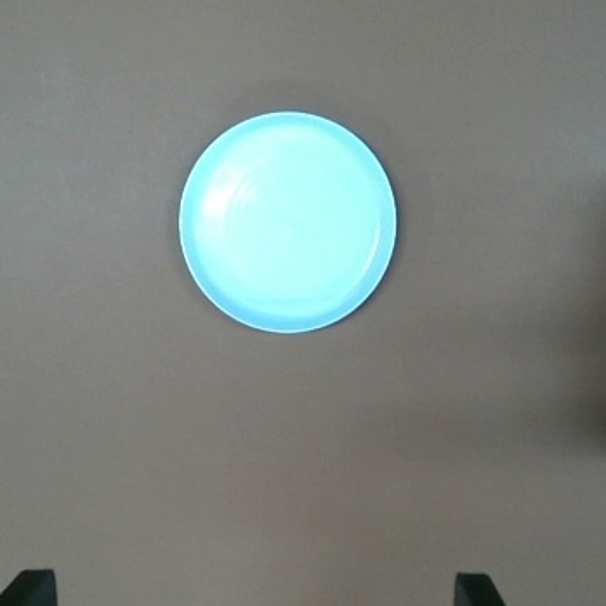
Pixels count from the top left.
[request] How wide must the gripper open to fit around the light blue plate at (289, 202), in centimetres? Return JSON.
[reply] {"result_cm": 18.5}
